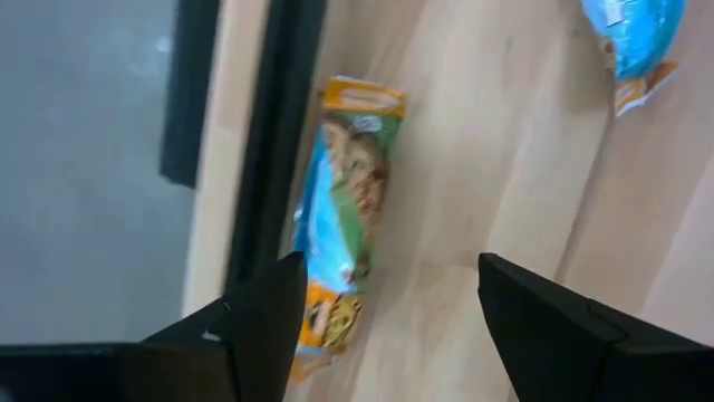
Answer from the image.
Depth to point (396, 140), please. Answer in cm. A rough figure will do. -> 16 cm
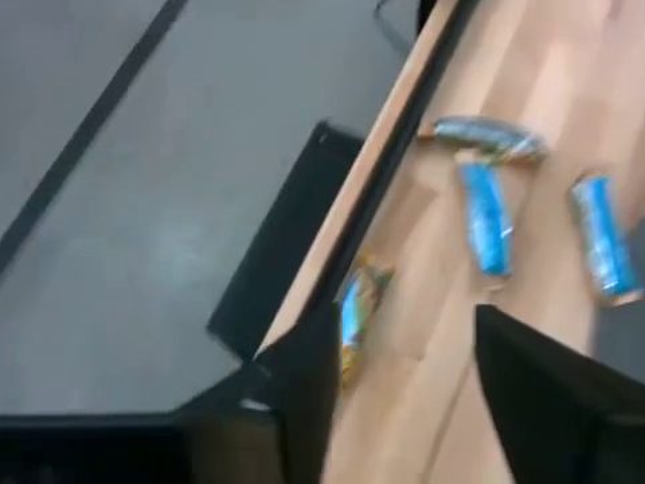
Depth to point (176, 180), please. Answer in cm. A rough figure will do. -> 144 cm
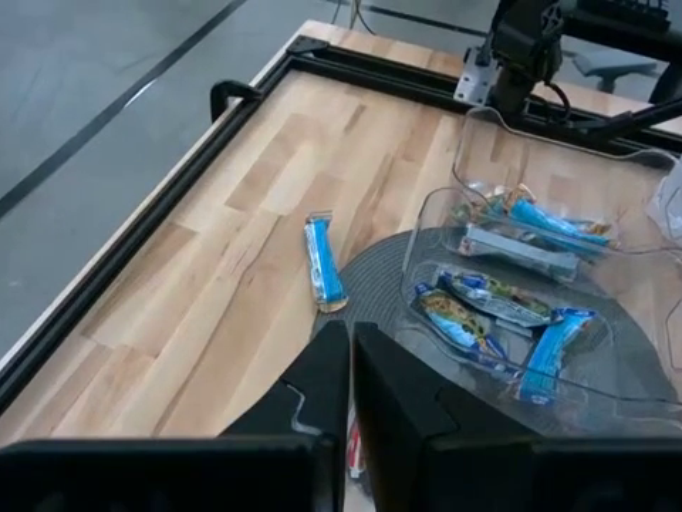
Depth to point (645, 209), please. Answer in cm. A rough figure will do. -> 66 cm
